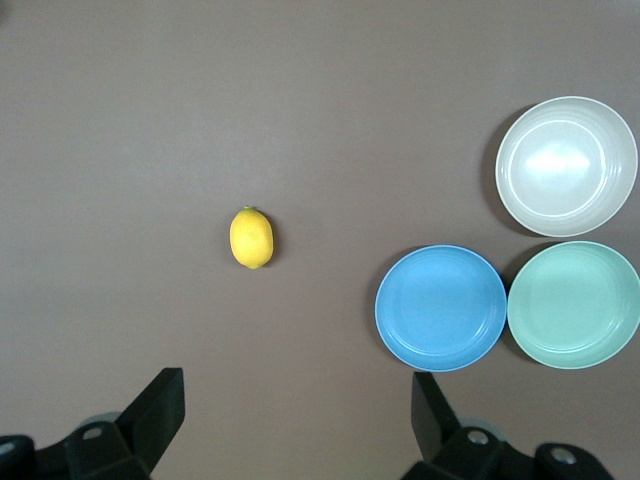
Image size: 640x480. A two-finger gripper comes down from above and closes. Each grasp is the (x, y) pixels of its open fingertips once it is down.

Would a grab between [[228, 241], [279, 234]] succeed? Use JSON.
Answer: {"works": true}

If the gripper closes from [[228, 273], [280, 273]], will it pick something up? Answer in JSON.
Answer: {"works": false, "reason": "misses"}

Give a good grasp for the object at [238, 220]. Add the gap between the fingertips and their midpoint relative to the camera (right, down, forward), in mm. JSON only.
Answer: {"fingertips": [[227, 237], [280, 237]], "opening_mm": 81, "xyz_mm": [-104, -10, 579]}

